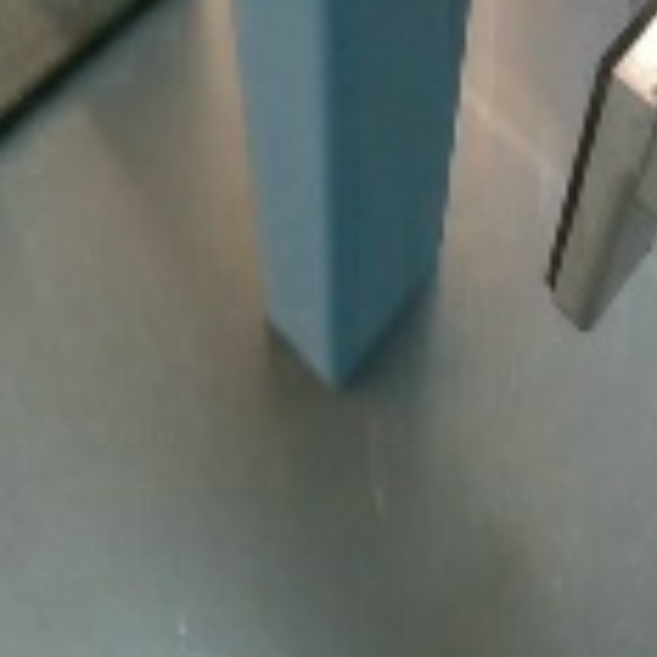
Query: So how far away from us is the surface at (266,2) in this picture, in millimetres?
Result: 128 mm
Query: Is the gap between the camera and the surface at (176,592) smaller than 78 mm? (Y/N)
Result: N
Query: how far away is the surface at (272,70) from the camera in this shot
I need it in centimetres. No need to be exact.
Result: 14 cm
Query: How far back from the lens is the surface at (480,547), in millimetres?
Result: 181 mm
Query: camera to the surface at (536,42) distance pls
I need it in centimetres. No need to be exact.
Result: 23 cm
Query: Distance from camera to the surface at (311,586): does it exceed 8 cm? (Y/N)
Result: Y
